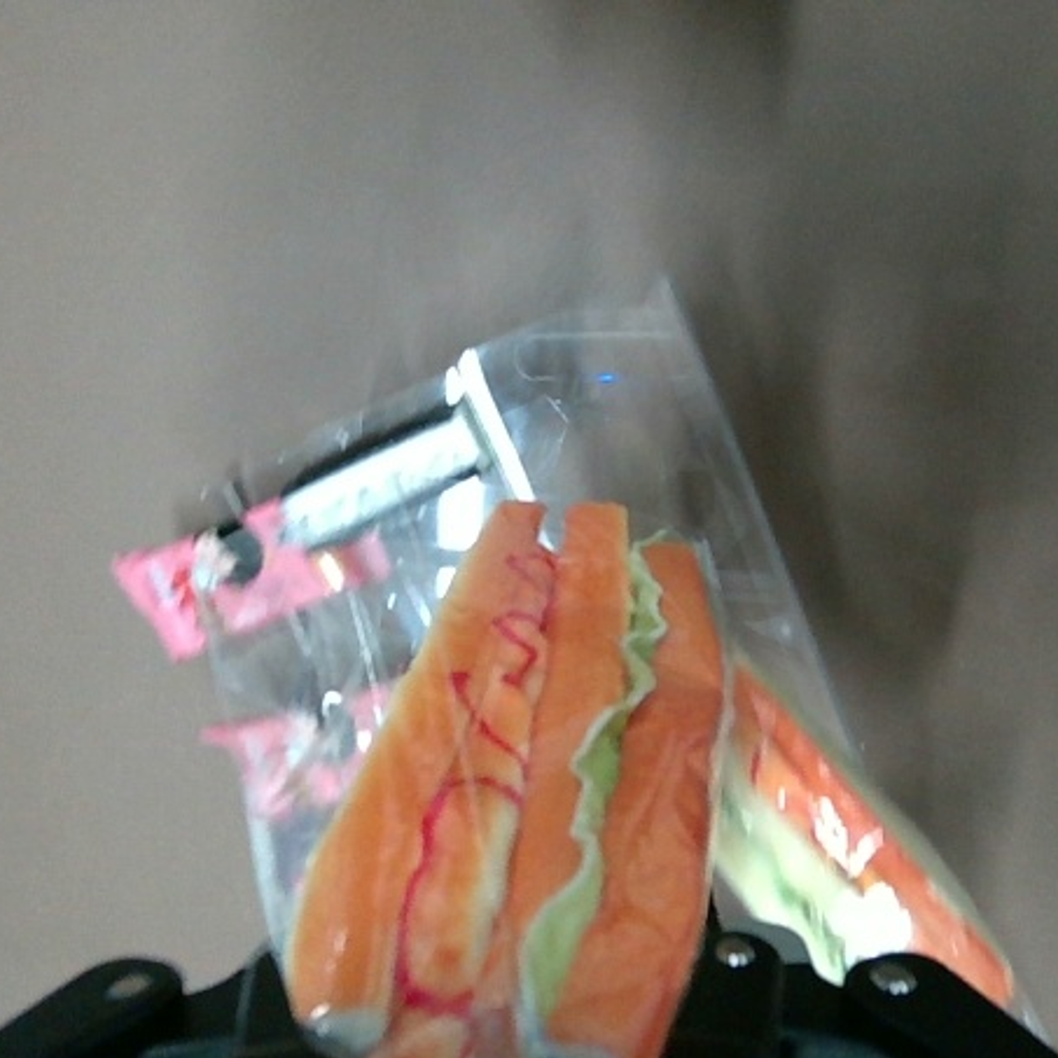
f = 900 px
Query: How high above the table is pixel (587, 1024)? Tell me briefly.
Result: Pixel (587, 1024) is 0.371m above the table.
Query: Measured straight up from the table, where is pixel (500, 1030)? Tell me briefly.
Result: Pixel (500, 1030) is 0.372m above the table.
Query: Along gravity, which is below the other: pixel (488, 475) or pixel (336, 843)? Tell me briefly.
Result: Of pixel (488, 475) and pixel (336, 843), pixel (488, 475) is lower.
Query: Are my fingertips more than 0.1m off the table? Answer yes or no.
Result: Yes
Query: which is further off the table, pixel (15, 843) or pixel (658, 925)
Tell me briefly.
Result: Of pixel (15, 843) and pixel (658, 925), pixel (658, 925) is higher.
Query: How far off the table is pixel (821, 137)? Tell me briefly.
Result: Relative to the table, the height of pixel (821, 137) is 0.000m.
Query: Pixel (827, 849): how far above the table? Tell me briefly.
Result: Measured up from the table, pixel (827, 849) is at 0.212m.
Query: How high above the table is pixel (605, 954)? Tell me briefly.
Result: Relative to the table, the height of pixel (605, 954) is 0.365m.
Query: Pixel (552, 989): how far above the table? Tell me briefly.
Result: Pixel (552, 989) is 0.369m above the table.
